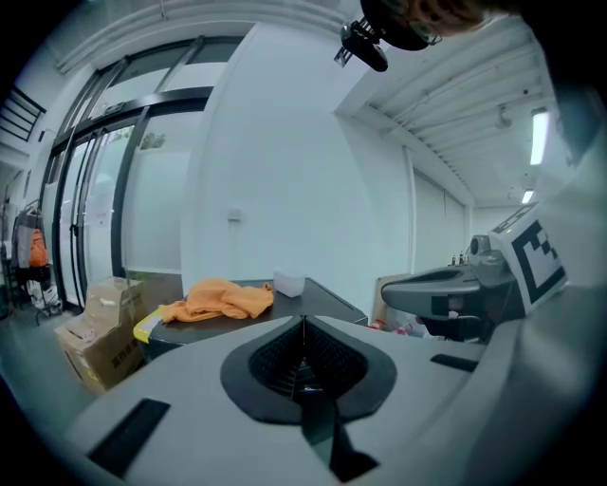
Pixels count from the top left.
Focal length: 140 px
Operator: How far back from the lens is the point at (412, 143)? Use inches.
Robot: 59.1 inches
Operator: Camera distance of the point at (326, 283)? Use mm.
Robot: 1196 millimeters
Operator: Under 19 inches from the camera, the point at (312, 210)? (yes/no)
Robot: no
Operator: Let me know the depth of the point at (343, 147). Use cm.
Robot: 119.7 centimeters
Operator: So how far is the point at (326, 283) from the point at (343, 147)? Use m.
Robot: 1.277 meters
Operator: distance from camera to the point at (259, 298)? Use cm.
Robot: 42.3 centimeters
